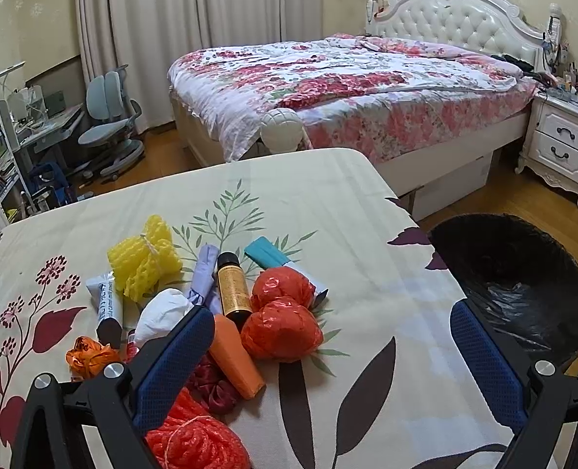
Q: distance camera the teal packet located at 267,252
Measure in mm. Answer in a sentence.
A: The depth is 269 mm.
Q: Please tell me the depth of the white tube located at 106,303 as seen from the camera. Measure in mm. Tell me briefly.
A: 206 mm.
Q: depth check: the bed located at 352,91 vs the spot at 172,196, which is farther
Tell me briefly.
A: Looks like the bed located at 352,91.
Q: distance camera the amber bottle located at 232,286
Measure in mm. Tell me briefly.
A: About 224 mm from the camera.
